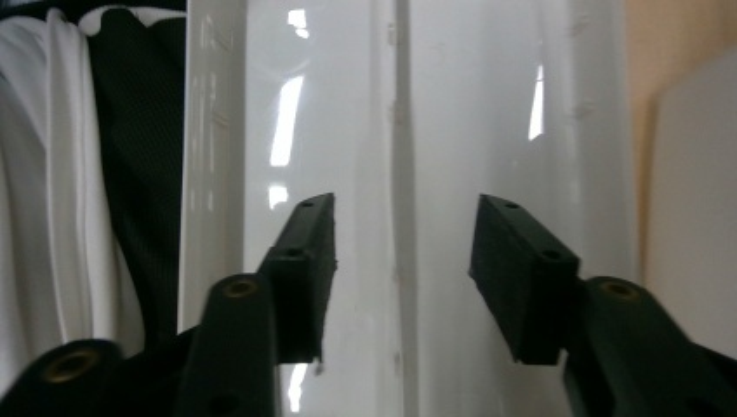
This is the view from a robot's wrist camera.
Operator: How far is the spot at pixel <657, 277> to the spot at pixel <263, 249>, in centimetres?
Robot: 16.9 cm
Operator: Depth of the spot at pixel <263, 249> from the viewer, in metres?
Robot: 0.175 m
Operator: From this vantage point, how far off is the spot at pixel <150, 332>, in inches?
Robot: 8.4 in
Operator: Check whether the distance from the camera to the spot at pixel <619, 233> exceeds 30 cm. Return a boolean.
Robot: false
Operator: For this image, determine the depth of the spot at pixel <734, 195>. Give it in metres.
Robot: 0.121 m
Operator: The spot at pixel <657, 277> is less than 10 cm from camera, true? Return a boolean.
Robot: false
